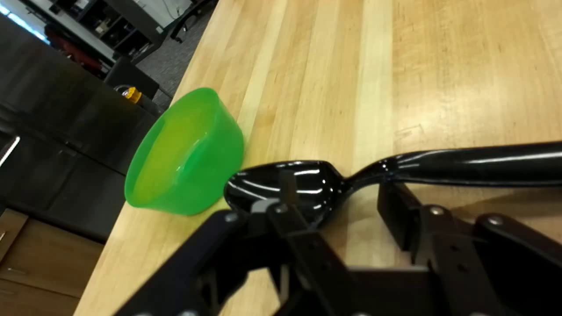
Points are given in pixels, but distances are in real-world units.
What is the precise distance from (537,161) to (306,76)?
0.655 feet

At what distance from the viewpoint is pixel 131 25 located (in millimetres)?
4708

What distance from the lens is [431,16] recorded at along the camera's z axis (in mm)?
228

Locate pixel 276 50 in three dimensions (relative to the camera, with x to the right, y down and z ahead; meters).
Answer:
(-0.005, -0.119, 0.355)

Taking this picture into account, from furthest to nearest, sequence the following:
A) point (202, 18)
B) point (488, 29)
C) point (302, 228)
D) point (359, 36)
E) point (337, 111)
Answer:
point (202, 18) → point (359, 36) → point (337, 111) → point (488, 29) → point (302, 228)

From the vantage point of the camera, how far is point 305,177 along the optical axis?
0.593 feet

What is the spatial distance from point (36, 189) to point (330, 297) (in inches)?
90.49

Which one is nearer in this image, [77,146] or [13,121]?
[13,121]

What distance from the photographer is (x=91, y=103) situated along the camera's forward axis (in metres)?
2.188

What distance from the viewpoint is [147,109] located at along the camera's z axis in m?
2.670

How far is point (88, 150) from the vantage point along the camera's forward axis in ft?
6.935

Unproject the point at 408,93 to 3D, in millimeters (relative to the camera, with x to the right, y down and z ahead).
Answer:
(81, -41, 206)

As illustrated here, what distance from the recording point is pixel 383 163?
15.8cm

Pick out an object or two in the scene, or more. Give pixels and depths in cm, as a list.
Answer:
- green bowl [219, 154]: 25.6 cm
- glossy black spoon [474, 164]: 13.2 cm

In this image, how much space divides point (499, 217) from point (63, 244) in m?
2.477

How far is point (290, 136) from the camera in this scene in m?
0.261

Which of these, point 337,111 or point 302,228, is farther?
point 337,111

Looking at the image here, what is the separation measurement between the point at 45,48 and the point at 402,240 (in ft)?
8.303
